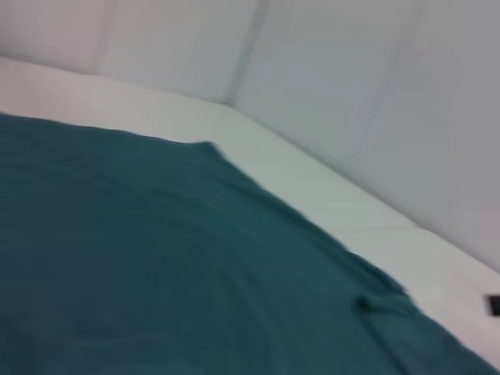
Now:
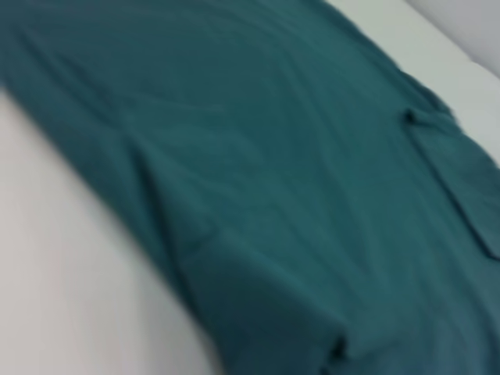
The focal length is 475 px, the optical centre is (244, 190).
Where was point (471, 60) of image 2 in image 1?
[418, 228]
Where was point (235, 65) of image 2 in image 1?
[179, 276]
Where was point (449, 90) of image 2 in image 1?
[400, 264]
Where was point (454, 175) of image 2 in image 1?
[419, 364]
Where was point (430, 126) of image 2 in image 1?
[385, 309]
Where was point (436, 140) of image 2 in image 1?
[394, 325]
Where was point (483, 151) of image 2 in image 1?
[444, 331]
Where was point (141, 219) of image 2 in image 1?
out of view
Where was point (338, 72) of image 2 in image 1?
[286, 264]
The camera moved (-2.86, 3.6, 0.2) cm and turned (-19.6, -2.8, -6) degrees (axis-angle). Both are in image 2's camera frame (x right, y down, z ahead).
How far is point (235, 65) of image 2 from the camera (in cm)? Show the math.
Same point in image 1: (179, 276)
Lens distortion: small
Without the rotation = (179, 276) rotated by (19.6, 2.8, 6) degrees = (203, 106)
Shift in y = 106 - 65 = 41 px
Pixels from centre = 106 - 190 = -84 px
Depth = (focal length * move down - pixels from centre * move ahead) / shift = (475 * 3.6 - (-84) * 0.2) / 41 = (1710 - (-16.8)) / 41 = 1726.8 / 41 = 42.1 cm
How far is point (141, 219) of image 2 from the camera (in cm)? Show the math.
Same point in image 1: out of view, so can't triangulate
Depth by eye ≈ 24.5 cm
